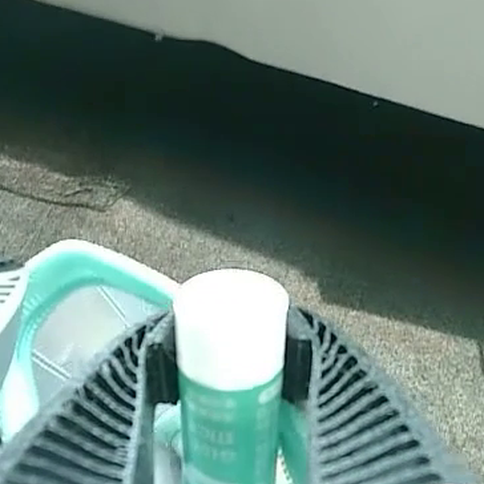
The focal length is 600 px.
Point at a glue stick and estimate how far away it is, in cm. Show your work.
Pixel: (230, 313)
Edges: (181, 414), (278, 414)
Apparent size = 278 - 181 = 97 px
Real size ~ 1.9 cm
Depth = focal length * real size / apparent size = 600 * 1.9 / 97 = 11.8 cm
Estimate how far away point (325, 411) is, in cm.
10.0
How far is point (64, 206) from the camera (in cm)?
40.3
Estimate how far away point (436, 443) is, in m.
0.092
